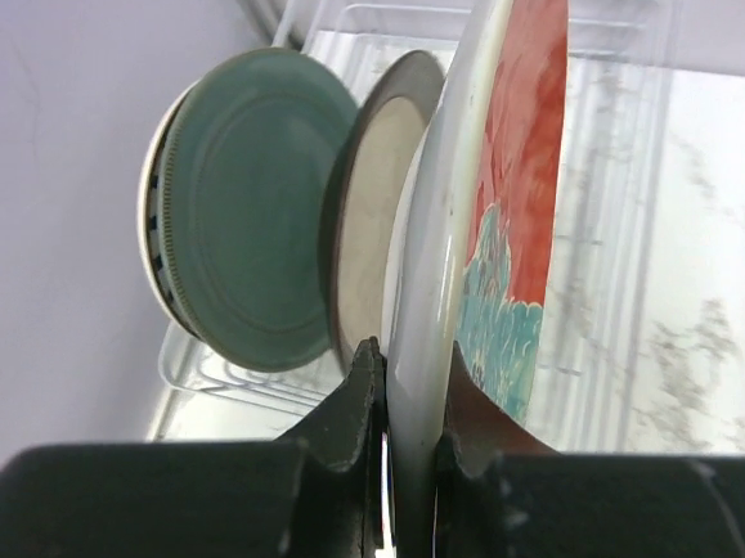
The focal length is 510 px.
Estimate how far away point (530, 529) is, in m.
0.03
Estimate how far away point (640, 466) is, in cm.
3.3
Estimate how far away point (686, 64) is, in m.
0.47
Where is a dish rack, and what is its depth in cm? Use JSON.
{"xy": [362, 22], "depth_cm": 52.3}
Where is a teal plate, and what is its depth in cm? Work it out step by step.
Position in the image: (259, 133)
Edges: (233, 361), (269, 49)
Span in pixels = √((269 - 233)² + (361 - 49)²) = 314 px
Actual span ≈ 19.9 cm
Depth = focal length × actual span / span in pixels = 510 × 19.9 / 314 = 32.3 cm
